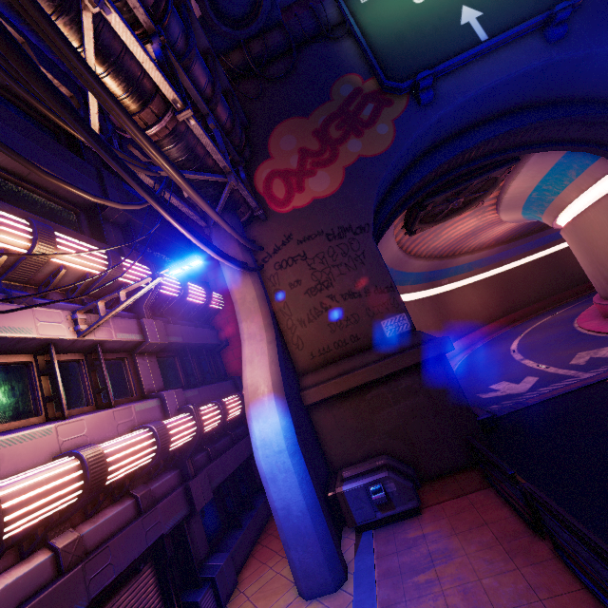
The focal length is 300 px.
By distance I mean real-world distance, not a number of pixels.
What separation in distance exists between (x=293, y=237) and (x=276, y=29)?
9.36 m

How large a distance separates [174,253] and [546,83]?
56.5 feet

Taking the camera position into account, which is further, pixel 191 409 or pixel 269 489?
pixel 191 409

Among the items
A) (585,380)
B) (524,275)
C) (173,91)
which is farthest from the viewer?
(524,275)

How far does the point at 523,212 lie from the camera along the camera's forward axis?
2577 centimetres

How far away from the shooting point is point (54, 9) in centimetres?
458

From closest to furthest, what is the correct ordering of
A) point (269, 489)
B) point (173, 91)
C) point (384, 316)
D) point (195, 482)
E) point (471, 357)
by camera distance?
point (173, 91)
point (269, 489)
point (195, 482)
point (384, 316)
point (471, 357)

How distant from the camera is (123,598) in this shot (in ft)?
19.7

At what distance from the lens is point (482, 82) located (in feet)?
38.0

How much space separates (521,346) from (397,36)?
25059mm

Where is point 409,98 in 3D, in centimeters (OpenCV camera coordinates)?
(419, -814, 1203)

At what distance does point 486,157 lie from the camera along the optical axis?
51.7ft

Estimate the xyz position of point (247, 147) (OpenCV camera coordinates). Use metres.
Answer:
(-2.33, -6.44, 12.53)

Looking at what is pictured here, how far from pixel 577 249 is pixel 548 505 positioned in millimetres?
26524

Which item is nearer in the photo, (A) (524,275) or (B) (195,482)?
(B) (195,482)

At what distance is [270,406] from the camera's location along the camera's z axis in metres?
7.70

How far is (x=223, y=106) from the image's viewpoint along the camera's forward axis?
10.4 metres

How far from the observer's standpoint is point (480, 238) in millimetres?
38875

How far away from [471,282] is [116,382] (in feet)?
157

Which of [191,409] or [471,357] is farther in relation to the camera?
[471,357]

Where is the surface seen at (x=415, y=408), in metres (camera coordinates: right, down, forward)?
(3.67, 3.45, 9.99)

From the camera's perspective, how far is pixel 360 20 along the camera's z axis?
12211 millimetres

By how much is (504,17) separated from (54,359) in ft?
58.1
